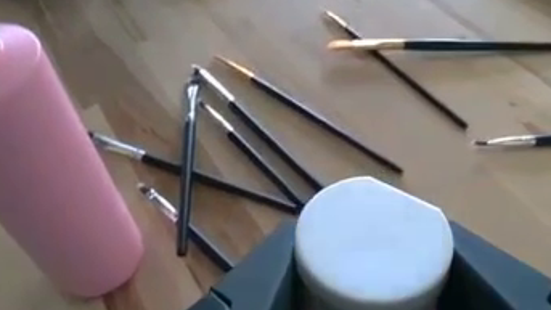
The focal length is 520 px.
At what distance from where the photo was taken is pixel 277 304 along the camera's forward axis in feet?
0.235

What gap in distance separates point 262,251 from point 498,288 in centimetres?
3.8

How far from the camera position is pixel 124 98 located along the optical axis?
0.372 meters

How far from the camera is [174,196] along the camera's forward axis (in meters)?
0.311

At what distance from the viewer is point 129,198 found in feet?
1.031

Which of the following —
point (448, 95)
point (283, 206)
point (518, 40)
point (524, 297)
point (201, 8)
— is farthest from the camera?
point (201, 8)

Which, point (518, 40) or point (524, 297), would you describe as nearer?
point (524, 297)

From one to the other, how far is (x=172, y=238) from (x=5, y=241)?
0.309 ft

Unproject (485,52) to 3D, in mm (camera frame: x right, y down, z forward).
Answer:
(156, -76, 372)

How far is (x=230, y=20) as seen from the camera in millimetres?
422

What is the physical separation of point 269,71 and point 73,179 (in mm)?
189

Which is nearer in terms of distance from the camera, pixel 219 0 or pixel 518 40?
pixel 518 40

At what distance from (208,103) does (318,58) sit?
3.47 inches

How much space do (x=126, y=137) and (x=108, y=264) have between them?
0.108 meters

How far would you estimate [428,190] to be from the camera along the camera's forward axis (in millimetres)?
298

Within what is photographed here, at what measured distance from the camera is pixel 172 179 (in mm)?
320

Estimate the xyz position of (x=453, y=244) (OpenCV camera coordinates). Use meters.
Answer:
(0.031, 0.016, 0.088)

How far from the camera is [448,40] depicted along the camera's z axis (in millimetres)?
373

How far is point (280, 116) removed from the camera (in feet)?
1.140

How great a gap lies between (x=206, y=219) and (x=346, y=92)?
0.131 meters

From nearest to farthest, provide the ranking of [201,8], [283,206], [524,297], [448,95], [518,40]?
[524,297] < [283,206] < [448,95] < [518,40] < [201,8]

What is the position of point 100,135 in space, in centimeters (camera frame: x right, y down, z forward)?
(-11.2, -1.3, 34.6)

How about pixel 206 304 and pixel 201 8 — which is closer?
pixel 206 304
